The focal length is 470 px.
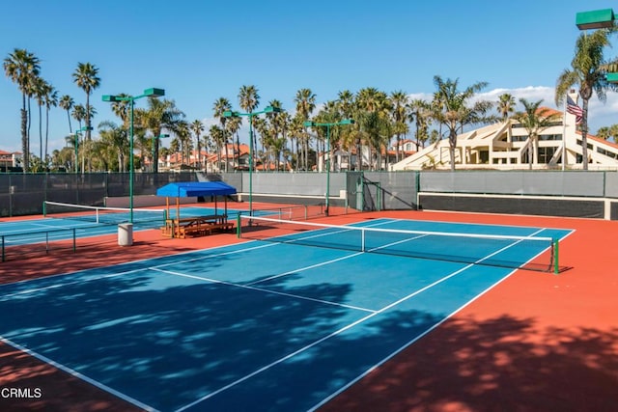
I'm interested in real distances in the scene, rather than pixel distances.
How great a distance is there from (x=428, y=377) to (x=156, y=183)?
132ft

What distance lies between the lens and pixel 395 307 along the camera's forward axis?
10.8 meters

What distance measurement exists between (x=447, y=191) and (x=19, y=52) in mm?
50902

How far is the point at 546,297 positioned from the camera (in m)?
11.5

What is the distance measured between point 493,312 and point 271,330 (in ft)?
16.2

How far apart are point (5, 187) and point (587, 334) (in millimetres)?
36006

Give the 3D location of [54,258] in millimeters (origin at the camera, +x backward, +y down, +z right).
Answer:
(-17234, 1905, -9296)

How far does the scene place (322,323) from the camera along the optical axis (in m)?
9.66

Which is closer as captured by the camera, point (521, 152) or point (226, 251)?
point (226, 251)

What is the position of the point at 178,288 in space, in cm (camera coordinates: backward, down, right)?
(-1270, 221, -352)

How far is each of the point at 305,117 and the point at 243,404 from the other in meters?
70.6

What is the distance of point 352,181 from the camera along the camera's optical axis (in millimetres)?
36281

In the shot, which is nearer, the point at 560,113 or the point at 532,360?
the point at 532,360

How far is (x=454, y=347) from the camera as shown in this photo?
8.30 meters

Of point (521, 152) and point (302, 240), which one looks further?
point (521, 152)

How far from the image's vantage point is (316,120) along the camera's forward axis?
66688 mm

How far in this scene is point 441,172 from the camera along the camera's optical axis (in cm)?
3469

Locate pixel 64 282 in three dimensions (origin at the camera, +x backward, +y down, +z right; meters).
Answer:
(-13.41, 2.17, -6.96)

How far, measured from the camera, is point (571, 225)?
86.7 ft

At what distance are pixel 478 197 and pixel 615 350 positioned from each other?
26.2 metres

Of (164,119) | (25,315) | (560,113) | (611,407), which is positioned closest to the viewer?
(611,407)

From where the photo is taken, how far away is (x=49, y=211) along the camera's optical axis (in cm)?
3544

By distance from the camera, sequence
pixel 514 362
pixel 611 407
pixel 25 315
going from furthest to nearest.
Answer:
pixel 25 315 → pixel 514 362 → pixel 611 407
